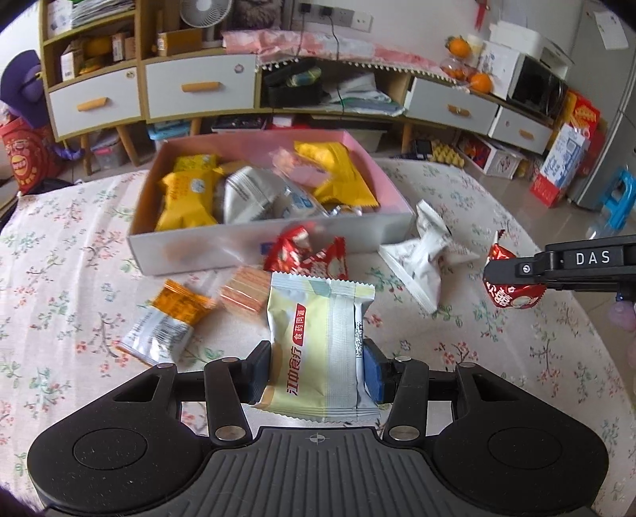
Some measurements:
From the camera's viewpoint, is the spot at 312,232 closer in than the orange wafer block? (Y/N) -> N
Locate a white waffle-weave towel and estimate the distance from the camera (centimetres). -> no white waffle-weave towel in view
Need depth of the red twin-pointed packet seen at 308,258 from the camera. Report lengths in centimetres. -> ~22.3 cm
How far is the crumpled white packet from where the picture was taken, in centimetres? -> ~23.3 cm
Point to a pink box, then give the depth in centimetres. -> 392,186, 28.8 cm
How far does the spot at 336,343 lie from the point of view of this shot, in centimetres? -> ~14.4 cm
